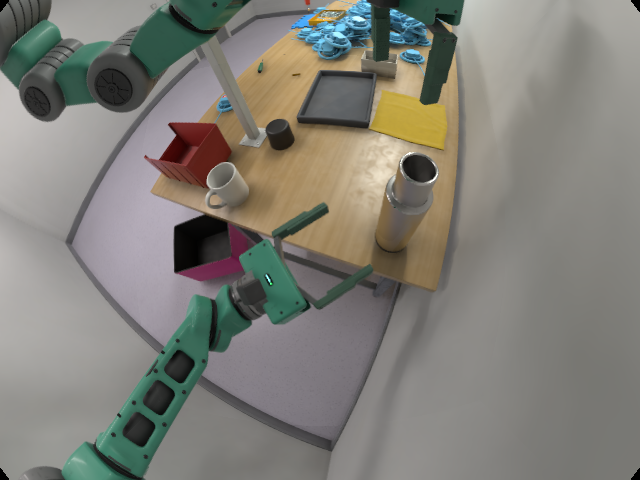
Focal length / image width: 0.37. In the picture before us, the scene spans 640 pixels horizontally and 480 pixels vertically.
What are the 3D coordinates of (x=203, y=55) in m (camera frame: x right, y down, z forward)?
(-1.821, -2.884, 2.585)

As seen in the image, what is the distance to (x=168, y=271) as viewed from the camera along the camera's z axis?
4.585ft

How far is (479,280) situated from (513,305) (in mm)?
116

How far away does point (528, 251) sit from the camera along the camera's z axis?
0.636ft

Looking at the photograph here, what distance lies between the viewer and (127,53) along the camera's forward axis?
0.140 metres

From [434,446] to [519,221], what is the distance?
0.316 metres

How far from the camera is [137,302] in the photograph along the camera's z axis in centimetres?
134.9

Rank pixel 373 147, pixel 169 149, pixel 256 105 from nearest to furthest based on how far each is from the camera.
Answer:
pixel 373 147 < pixel 169 149 < pixel 256 105

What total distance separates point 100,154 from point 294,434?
3.330m

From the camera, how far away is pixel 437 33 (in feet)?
0.445

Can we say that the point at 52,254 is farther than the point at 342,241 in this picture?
Yes

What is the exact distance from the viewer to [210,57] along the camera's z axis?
15.08 inches

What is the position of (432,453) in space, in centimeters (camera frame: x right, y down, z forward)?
(14.8, 28.0, 19.4)

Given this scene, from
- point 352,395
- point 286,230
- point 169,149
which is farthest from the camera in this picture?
point 352,395

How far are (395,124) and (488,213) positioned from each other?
0.418 metres

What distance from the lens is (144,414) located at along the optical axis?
0.163 meters

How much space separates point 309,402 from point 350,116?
129.2cm

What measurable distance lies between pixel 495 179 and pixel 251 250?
1.389 ft

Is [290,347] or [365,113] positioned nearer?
[365,113]

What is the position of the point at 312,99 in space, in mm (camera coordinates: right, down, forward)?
(-25, -474, 702)

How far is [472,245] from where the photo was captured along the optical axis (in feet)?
1.234

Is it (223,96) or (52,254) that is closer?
(223,96)

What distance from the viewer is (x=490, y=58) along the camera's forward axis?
0.362m
